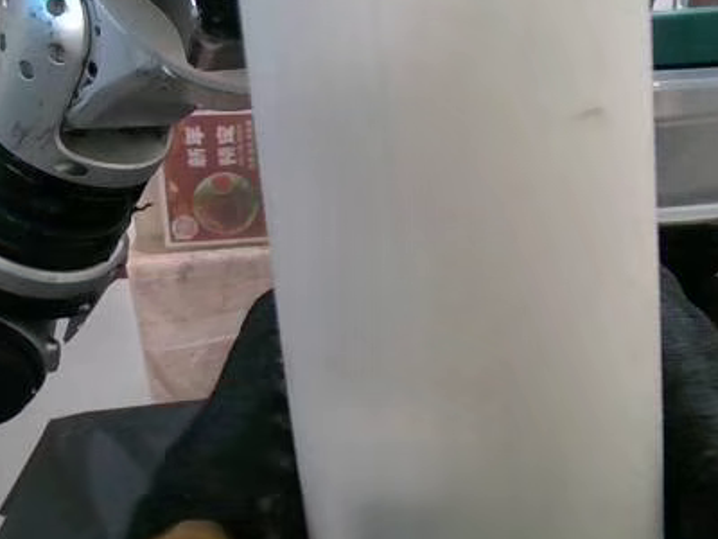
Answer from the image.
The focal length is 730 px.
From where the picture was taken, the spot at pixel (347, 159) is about 0.07 meters away.
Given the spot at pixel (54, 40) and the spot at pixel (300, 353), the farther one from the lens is the spot at pixel (54, 40).
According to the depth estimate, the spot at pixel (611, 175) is 0.06 meters from the camera.
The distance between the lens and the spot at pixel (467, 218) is 0.06 meters.
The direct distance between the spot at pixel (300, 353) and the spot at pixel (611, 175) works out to 0.03 meters.
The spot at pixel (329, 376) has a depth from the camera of 0.06 meters.
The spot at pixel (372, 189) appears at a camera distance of 0.06 meters.
